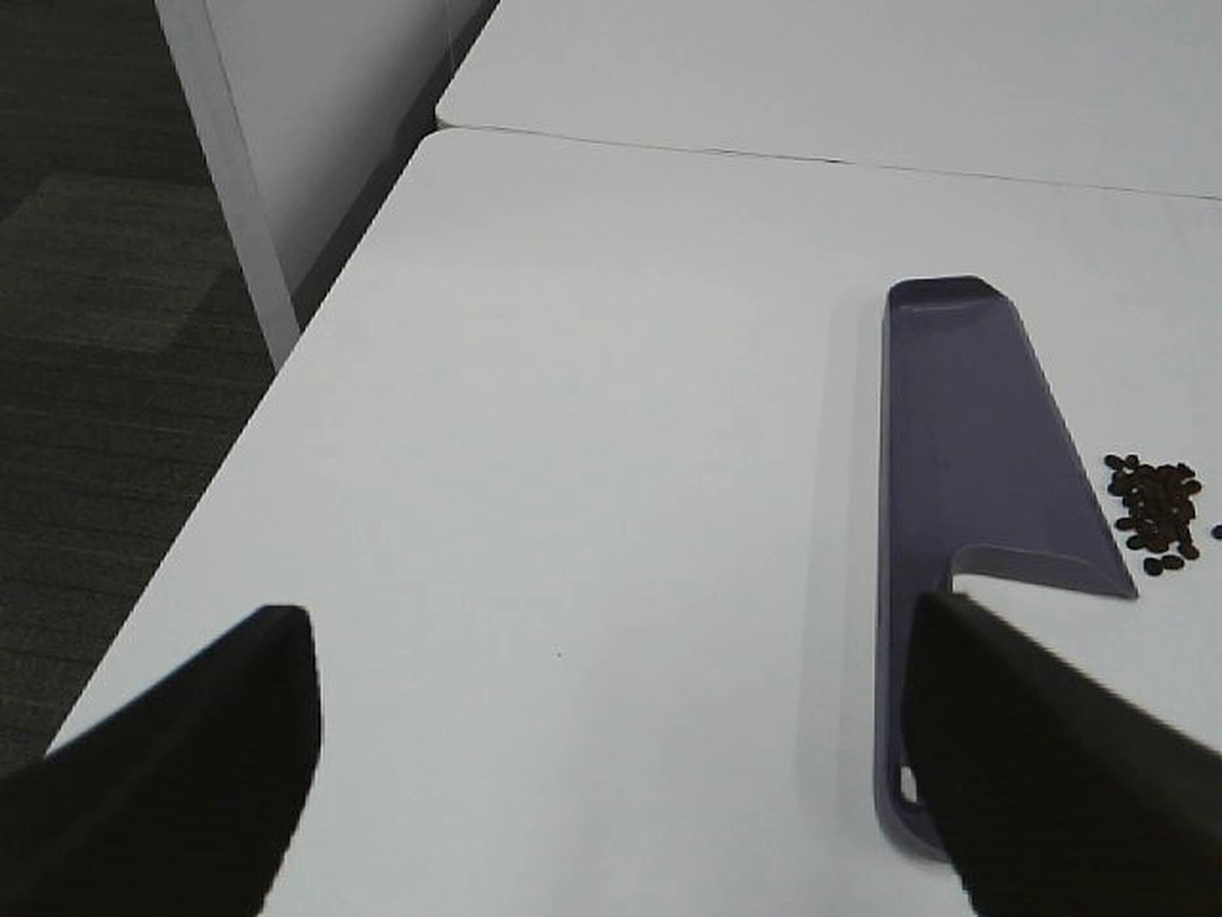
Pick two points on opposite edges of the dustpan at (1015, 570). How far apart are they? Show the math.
True size ≈ 12.4 cm
Opposite edges: (880, 567), (1130, 573)
Size in the image = √((1130 - 880)² + (573 - 567)²) = 250 px
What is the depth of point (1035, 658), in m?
0.100
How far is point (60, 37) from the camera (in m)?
2.270
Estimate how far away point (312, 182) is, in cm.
62.6
